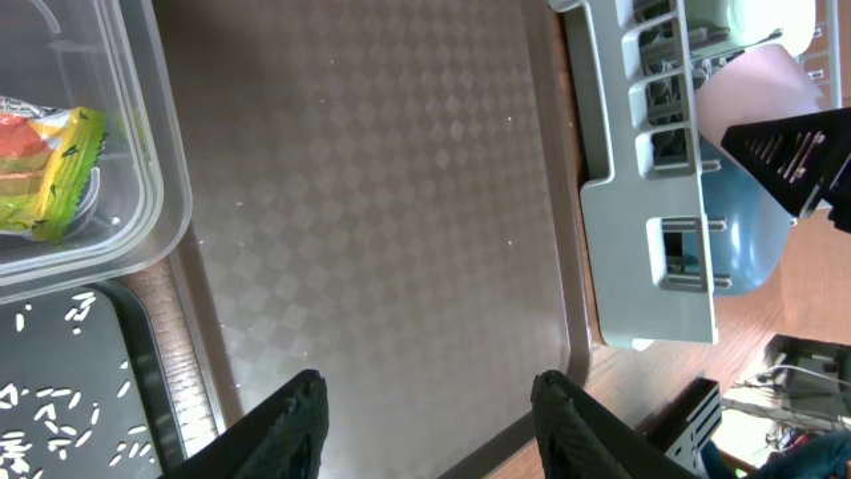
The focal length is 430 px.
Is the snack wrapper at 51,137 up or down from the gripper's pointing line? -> In the gripper's frame, pointing straight at the snack wrapper at 51,137 requires the gripper to move up.
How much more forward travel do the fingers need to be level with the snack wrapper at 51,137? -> Measured along the approach axis, the fingertips are short of the snack wrapper at 51,137 by 95 millimeters.
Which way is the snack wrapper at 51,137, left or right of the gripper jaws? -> Measured against the claw, the snack wrapper at 51,137 lies left.
